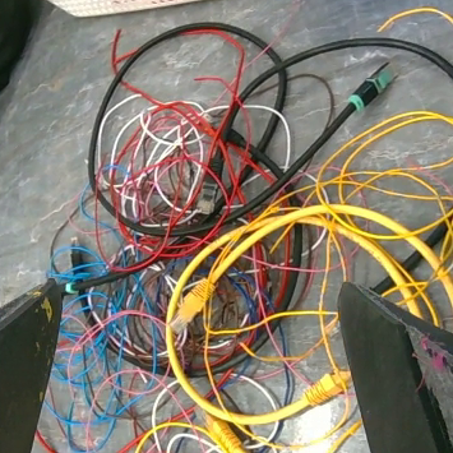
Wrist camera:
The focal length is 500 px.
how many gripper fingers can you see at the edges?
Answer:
there are two, one on each side.
Does the TCP fall short of the green-banded plug seen at (368, 87) after 10 centimetres along its heading? Format: JSON
Answer:
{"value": true}
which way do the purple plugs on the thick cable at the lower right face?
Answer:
those plugs are yellow-orange, not purple
Is the green-banded plug seen at (368, 87) left or right of the gripper, and by how much, in cm? No need to be exact. Format: JSON Use signs: + is right.
Answer:
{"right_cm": 12}
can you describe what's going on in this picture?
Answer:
a messy tangle of cables and thin wires in red, blue, yellow, white, pink and black is spread over a grey, marbled surface. a thick yellow cable and a thick black one loop through the pile, with connectors here and there. dark gripper fingers reach in from the lower left and right, and the edge of something whitish shows at the top.
